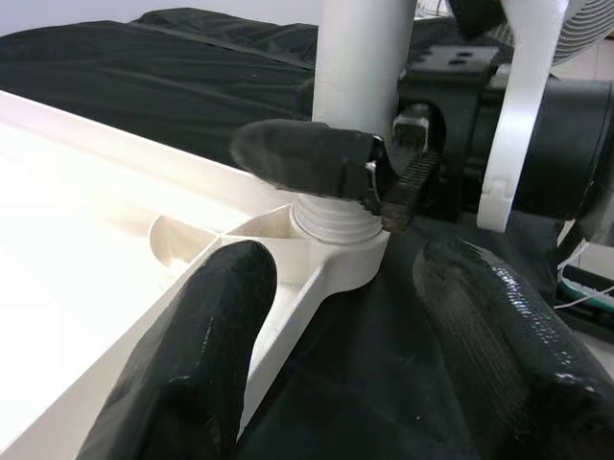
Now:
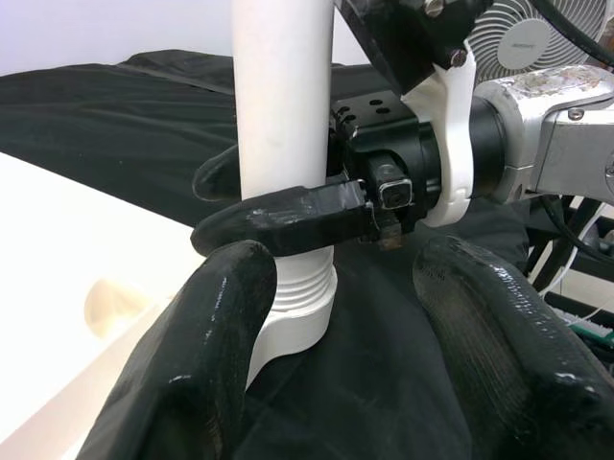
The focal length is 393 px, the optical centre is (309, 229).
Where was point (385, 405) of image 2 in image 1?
[422, 364]
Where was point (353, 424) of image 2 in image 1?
[390, 381]
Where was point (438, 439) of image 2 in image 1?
hidden
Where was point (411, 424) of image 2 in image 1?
[449, 382]
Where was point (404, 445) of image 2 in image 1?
[443, 402]
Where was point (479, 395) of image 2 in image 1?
on the gripper
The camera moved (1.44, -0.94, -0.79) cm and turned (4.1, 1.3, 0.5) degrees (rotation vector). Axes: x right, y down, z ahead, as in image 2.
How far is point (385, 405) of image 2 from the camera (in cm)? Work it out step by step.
In image 1: (422, 364)
Lens distortion: small
Corrected for the turn = (422, 364) rotated by (-4.1, -1.3, -0.5) degrees = (417, 394)
Disparity in x = 417 - 385 = 32 px
Pixels from centre = 417 - 309 = 108 px
Depth = (focal length * move right - pixels from centre * move ahead) / disparity = (393 * 1.44 - 108 * (-0.79)) / 32 = (565.92 - (-85.32)) / 32 = 651.24 / 32 = 20.4 cm
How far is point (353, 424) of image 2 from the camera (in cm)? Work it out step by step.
In image 1: (390, 381)
Lens distortion: small
Corrected for the turn = (390, 381) rotated by (-4.1, -1.3, -0.5) degrees = (385, 413)
Disparity in x = 385 - 353 = 32 px
Pixels from centre = 385 - 309 = 76 px
Depth = (focal length * move right - pixels from centre * move ahead) / disparity = (393 * 1.44 - 76 * (-0.79)) / 32 = (565.92 - (-60.04)) / 32 = 625.96 / 32 = 19.6 cm
